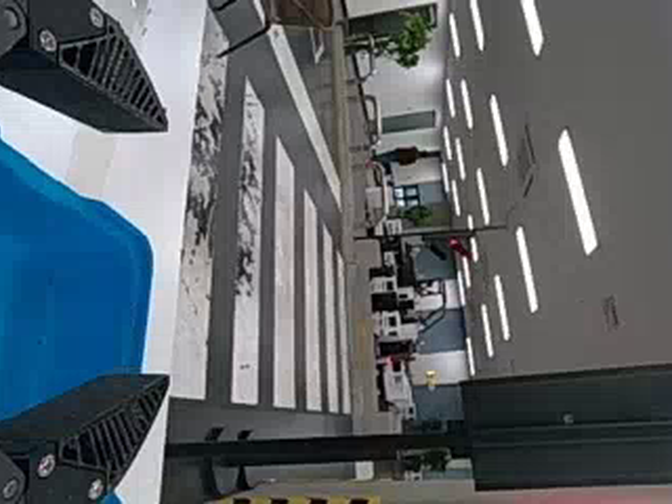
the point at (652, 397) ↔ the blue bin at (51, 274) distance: 161.6 cm
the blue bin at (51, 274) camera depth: 36.9 cm
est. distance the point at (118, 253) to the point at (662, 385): 160.3 cm
